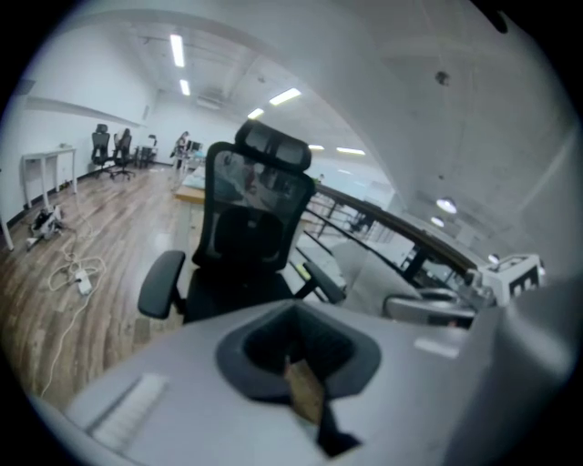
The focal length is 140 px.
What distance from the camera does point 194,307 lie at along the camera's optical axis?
39.0 cm

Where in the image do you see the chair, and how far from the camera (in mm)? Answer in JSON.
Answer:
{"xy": [250, 228], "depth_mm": 597}

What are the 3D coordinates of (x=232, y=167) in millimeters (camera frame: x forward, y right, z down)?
(507, -244, -272)

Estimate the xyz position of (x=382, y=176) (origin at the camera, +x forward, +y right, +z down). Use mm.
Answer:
(4069, 3143, -2013)

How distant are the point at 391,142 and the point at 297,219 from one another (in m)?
2.877

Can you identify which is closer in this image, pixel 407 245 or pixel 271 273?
pixel 271 273

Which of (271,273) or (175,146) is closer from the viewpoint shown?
(271,273)

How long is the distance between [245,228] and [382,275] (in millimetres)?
546

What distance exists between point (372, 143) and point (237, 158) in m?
2.557

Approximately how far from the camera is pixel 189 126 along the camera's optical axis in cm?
343.4

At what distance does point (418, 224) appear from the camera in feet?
16.229

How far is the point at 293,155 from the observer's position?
59.4 cm

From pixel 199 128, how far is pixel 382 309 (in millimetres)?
6266

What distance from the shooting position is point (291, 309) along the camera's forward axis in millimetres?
96

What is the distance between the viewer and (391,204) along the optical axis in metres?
4.350

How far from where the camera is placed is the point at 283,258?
0.728 meters

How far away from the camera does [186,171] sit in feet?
12.653

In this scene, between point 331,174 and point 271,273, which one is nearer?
point 271,273
